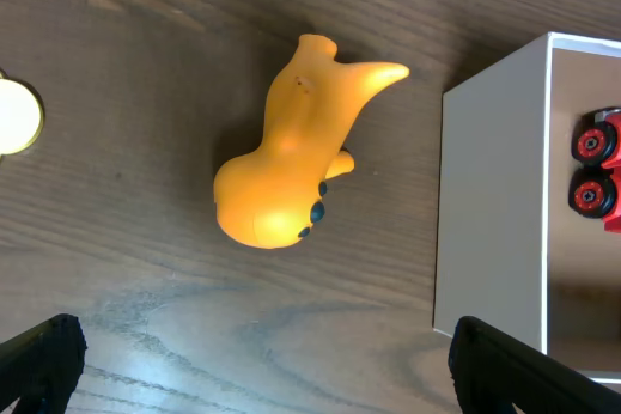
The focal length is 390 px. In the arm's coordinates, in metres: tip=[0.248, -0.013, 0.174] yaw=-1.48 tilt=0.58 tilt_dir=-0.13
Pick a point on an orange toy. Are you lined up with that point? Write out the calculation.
Orange toy: at (271, 187)
Where the gripper would land: (223, 273)
Gap right in the picture ≈ 0.023 m
Gap up in the picture ≈ 0.054 m
Picture right, in the arm's axes = (cos(yaw), sin(yaw)) = (cos(-1.48), sin(-1.48)) = (0.091, -0.996)
Picture up, in the arm's axes = (-sin(yaw), cos(yaw)) = (0.996, 0.091)
Move = gap right × picture right + gap up × picture up = 0.023 × (0.091, -0.996) + 0.054 × (0.996, 0.091) = (0.056, -0.018) m
Goal = tip + move = (0.248, -0.013) + (0.056, -0.018) = (0.304, -0.031) m
Length of the move = √(0.056² + (-0.018)²) = 0.059 m
Lined up (within 0.02 m)? 0.059 ≥ 0.02, so no
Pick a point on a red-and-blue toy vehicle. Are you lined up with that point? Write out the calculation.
Red-and-blue toy vehicle: at (608, 139)
Where the gripper would land: (223, 273)
Gap right in the picture ≈ 0.285 m
Gap up in the picture ≈ 0.103 m
Picture right, in the arm's axes = (cos(yaw), sin(yaw)) = (cos(-1.48), sin(-1.48)) = (0.091, -0.996)
Picture up, in the arm's axes = (-sin(yaw), cos(yaw)) = (0.996, 0.091)
Move = gap right × picture right + gap up × picture up = 0.285 × (0.091, -0.996) + 0.103 × (0.996, 0.091) = (0.129, -0.274) m
Goal = tip + move = (0.248, -0.013) + (0.129, -0.274) = (0.377, -0.287) m
Length of the move = √(0.129² + (-0.274)²) = 0.303 m
Lined up (within 0.02 m)? 0.303 ≥ 0.02, so no
